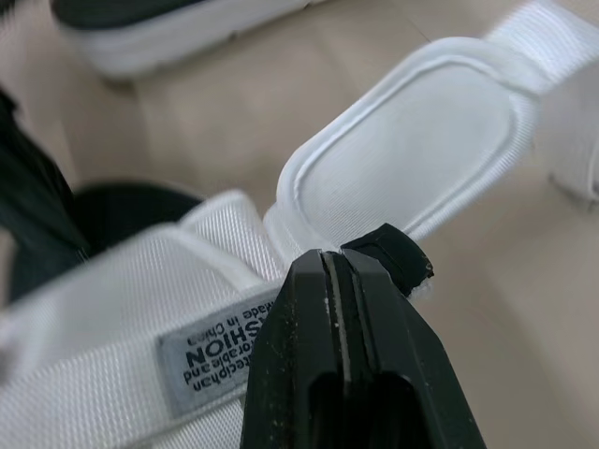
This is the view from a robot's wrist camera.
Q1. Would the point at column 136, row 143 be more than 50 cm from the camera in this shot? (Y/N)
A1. N

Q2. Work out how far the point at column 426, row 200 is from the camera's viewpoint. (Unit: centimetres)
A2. Roughly 12.4 cm from the viewpoint.

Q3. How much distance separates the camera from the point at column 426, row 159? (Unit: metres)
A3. It's about 0.125 m away.

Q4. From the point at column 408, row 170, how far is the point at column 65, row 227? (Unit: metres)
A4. Around 0.136 m.

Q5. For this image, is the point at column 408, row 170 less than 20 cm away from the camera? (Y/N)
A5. Y

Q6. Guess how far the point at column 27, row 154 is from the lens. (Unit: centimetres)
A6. Close to 14.8 cm.

